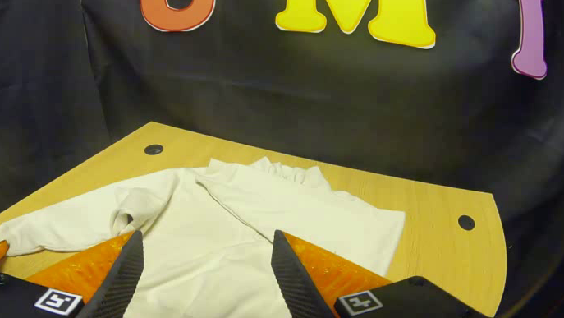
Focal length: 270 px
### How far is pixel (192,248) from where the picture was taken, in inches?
16.5

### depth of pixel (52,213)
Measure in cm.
38.5

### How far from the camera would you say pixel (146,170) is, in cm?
60.3

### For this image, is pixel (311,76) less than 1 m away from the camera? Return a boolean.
true

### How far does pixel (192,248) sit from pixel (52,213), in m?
0.320

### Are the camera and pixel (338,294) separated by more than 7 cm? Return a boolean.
true

